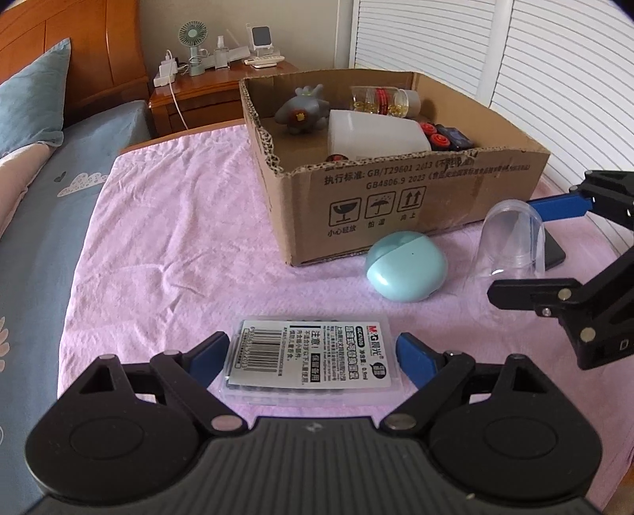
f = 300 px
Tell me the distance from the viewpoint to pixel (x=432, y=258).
182 mm, roughly.
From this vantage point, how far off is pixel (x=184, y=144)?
Around 321 mm.
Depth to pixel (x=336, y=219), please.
Roughly 177 mm.
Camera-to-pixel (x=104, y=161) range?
487 mm, roughly.
